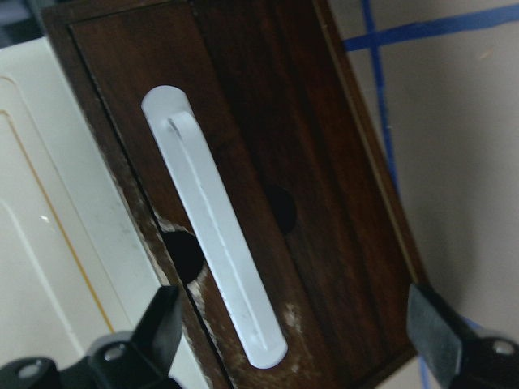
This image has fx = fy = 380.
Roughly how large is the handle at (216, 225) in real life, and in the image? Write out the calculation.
True size ≈ 21.2 cm
Edges: (157, 86), (275, 365)
Size in pixels = sqrt((275 - 157)^2 + (365 - 86)^2) = 303 px
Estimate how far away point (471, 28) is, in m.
0.220
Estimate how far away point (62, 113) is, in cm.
23.1
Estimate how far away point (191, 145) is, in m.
0.226
